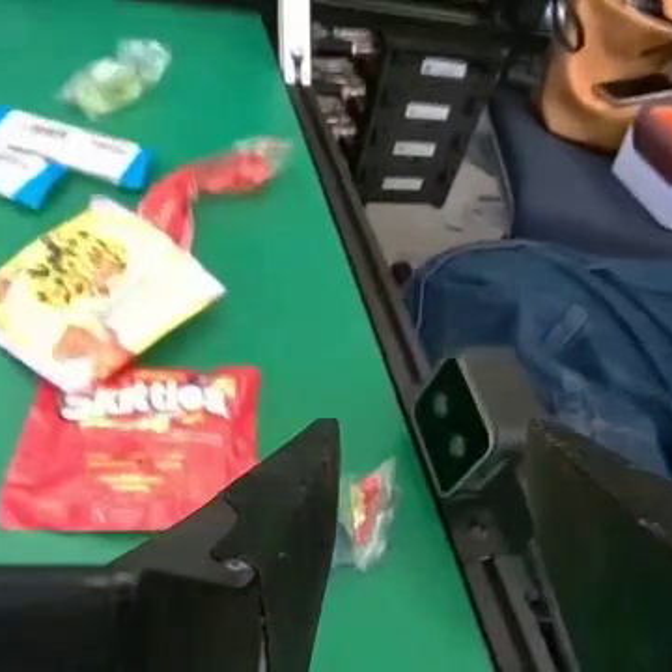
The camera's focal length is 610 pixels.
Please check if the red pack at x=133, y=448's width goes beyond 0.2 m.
No.
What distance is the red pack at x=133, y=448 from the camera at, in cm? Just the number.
21.1
